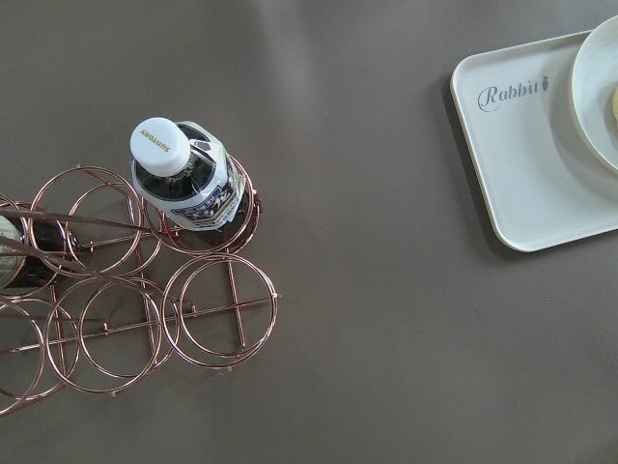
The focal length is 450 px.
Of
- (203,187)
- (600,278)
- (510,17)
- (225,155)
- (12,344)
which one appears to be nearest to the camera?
(203,187)

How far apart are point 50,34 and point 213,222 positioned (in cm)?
32.7

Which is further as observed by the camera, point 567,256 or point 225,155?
point 567,256

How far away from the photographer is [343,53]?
19.50 inches

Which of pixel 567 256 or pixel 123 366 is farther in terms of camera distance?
pixel 567 256

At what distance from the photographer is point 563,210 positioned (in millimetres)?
481

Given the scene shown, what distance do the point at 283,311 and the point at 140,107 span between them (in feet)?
0.861

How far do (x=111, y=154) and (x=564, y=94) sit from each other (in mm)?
497

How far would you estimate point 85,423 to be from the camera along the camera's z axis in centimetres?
43.2

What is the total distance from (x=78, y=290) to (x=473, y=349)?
0.404 meters

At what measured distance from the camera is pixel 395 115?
48.9cm

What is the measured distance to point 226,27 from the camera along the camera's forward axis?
19.39 inches

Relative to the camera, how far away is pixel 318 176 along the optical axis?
47.5cm

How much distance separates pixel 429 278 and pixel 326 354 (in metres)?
0.131

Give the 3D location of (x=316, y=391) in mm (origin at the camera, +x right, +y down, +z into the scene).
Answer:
(7, 156, 446)

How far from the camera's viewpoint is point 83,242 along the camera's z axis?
45.5 cm

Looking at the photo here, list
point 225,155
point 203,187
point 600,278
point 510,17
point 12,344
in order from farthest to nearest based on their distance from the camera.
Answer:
point 510,17 > point 600,278 > point 12,344 > point 225,155 > point 203,187

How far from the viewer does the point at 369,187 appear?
0.477 metres

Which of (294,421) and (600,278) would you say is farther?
(600,278)

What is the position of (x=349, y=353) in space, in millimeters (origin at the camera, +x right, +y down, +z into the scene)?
(40, 119, 453)

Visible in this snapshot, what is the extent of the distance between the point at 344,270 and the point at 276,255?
71 mm

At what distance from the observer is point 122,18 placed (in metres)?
0.488

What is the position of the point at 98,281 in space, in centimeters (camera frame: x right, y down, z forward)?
(-21.2, 4.7, 45.2)
